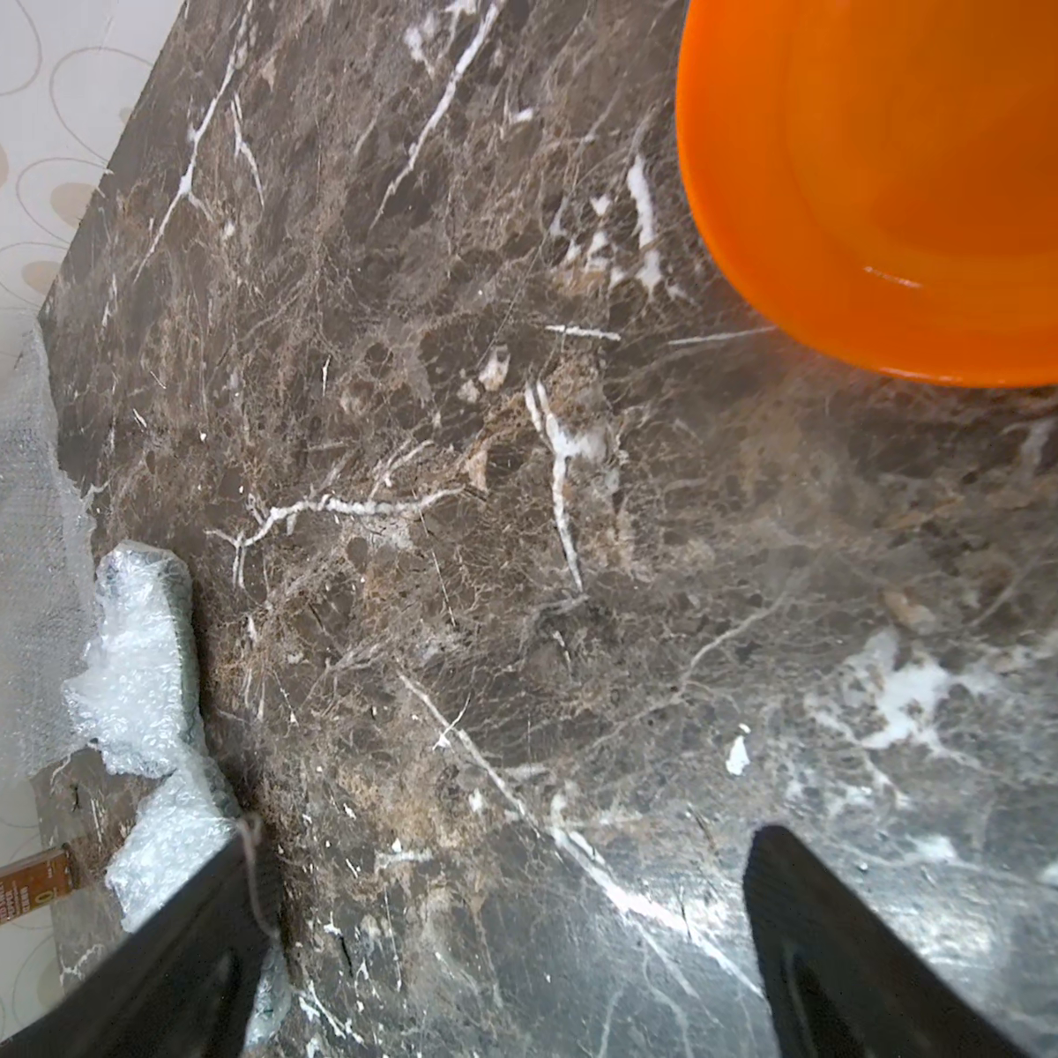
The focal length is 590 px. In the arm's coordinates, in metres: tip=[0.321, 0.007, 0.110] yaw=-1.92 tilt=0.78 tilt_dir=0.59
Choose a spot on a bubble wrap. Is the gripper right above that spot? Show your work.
Bubble wrap: at (132, 696)
Going straight down, the gripper lands at: (730, 699)
Gap right in the picture ≈ -0.363 m
Gap up in the picture ≈ -0.063 m
Picture right, in the arm's axes = (cos(yaw), sin(yaw)) = (cos(-1.92), sin(-1.92)) = (-0.342, -0.940)
Picture up, in the arm's axes = (-sin(yaw), cos(yaw)) = (0.940, -0.342)
Move = gap right × picture right + gap up × picture up = -0.363 × (-0.342, -0.940) + (-0.063) × (0.940, -0.342) = (0.065, 0.363) m
Goal = tip + move = (0.321, 0.007) + (0.065, 0.363) = (0.386, 0.370) m
Distance to move = √(0.065² + 0.363²) = 0.369 m
Lined up (within 0.02 m)? 0.369 ≥ 0.02, so no
